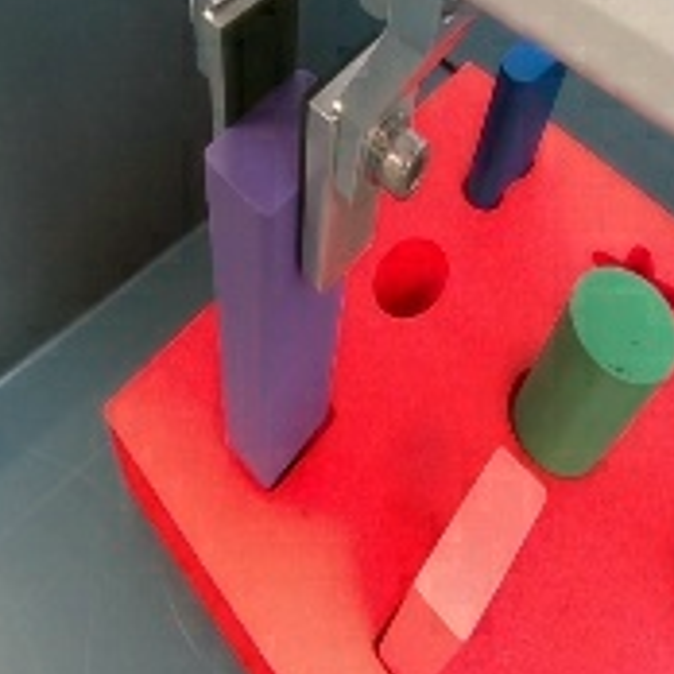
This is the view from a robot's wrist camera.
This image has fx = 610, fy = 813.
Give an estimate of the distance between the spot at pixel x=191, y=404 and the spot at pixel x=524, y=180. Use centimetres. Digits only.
17.2
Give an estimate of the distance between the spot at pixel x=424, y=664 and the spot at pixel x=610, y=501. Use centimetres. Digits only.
9.4
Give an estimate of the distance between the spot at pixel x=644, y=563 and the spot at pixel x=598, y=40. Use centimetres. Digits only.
18.7
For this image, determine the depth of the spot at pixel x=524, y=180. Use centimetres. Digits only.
28.9
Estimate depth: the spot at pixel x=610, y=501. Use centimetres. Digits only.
22.3
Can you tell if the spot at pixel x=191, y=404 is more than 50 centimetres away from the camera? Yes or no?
No.
